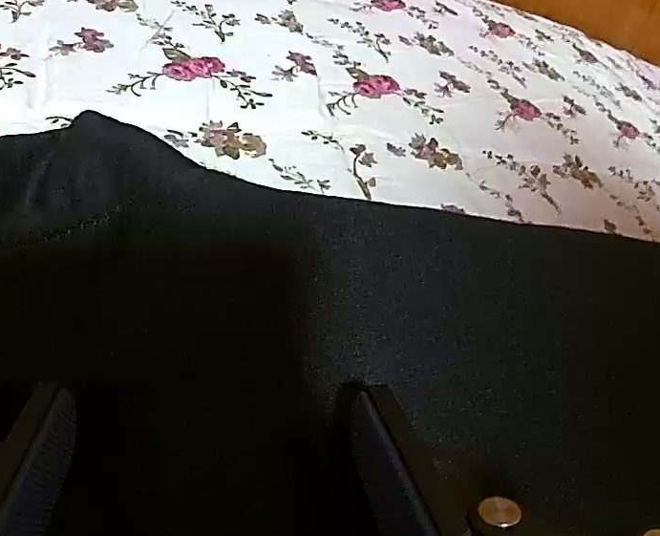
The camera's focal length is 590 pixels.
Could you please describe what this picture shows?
A black cloth lies across a white fabric printed with pink and brown flowers and leafy sprigs, with dark gripper fingers visible at the bottom edge.
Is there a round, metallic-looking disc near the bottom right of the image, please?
Yes, there is a round, metallic-looking disc near the bottom right.
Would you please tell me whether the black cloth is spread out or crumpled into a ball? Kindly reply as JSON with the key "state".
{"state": "spread out"}
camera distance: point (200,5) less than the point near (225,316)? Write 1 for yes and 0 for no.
0
